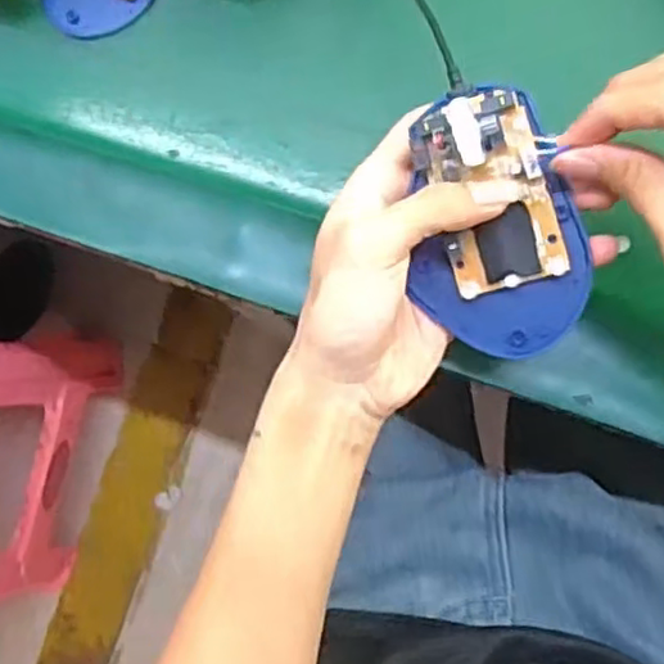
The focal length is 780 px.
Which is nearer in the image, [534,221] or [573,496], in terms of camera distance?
[534,221]

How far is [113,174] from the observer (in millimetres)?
399

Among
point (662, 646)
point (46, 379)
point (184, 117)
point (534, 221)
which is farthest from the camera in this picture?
point (46, 379)

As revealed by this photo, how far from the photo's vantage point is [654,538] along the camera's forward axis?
1.509 ft

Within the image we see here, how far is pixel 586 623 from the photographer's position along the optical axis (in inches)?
18.21

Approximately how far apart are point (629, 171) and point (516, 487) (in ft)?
0.79

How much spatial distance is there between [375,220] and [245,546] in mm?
149

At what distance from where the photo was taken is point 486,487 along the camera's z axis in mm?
487

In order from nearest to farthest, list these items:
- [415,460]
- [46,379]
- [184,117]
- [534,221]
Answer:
[534,221], [184,117], [415,460], [46,379]

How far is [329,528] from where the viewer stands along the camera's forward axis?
1.156 feet

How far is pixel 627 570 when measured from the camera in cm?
46.9

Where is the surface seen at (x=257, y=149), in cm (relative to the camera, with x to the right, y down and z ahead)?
(-3.9, -9.6, 39.9)

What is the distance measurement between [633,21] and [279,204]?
203 millimetres

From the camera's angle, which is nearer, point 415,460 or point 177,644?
point 177,644

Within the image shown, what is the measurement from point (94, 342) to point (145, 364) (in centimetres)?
8.1

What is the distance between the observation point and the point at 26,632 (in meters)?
1.10

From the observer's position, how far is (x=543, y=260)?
325 mm

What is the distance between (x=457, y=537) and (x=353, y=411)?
184mm

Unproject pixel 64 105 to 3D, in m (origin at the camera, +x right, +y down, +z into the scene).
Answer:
(-0.145, -0.122, 0.402)

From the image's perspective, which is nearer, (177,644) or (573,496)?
(177,644)

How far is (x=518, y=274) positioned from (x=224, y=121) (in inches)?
6.92

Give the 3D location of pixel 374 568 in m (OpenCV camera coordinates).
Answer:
(0.024, 0.140, 0.477)

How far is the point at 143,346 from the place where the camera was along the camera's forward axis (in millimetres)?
1118
